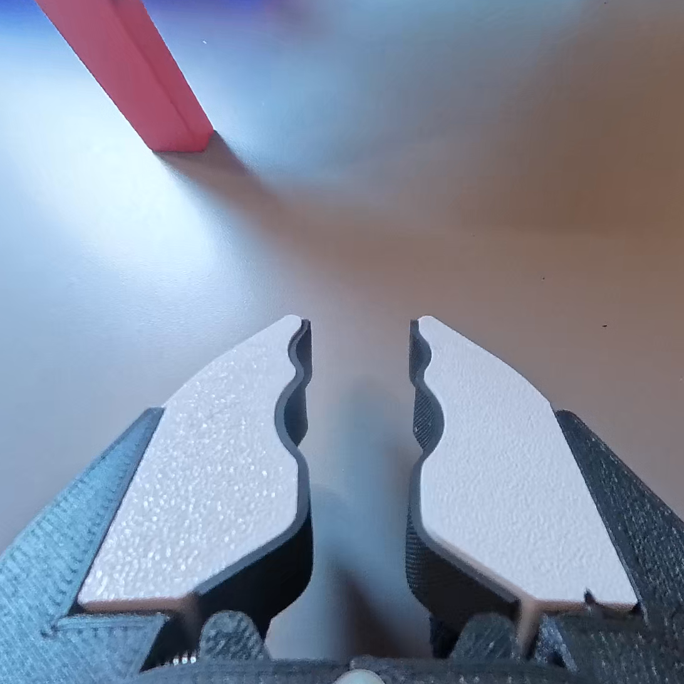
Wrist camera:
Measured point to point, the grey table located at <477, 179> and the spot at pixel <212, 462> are 14.8 cm apart.
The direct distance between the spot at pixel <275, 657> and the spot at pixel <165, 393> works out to 9.1 cm.
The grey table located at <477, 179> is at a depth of 18.5 cm.
